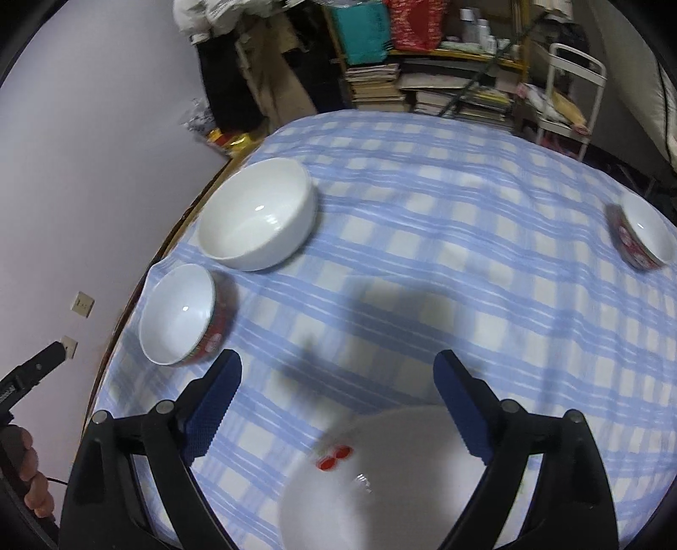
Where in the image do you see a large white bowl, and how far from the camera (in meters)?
(258,220), 0.305 meters

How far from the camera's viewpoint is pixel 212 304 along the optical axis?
21.3 cm

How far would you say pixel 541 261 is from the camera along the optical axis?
0.202 metres

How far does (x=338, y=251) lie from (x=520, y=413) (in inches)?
8.62

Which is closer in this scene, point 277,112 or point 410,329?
point 410,329

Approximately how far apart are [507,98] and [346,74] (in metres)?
0.618

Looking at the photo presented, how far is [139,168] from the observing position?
2.454ft

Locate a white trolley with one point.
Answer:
(576,69)

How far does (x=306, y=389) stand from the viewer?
20.7 centimetres

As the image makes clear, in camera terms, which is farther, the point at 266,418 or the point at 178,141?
the point at 178,141

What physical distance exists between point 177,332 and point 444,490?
318mm

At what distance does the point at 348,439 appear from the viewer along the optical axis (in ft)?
0.517

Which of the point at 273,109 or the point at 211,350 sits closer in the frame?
the point at 211,350

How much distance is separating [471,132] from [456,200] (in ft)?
0.577

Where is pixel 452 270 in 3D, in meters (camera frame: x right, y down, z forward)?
(0.105, -0.009, 0.221)

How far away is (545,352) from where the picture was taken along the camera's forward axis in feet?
0.545

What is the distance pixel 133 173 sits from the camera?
2.409ft

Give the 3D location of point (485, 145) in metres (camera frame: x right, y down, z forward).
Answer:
(0.212, -0.194, 0.292)

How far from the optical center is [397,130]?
0.349 meters
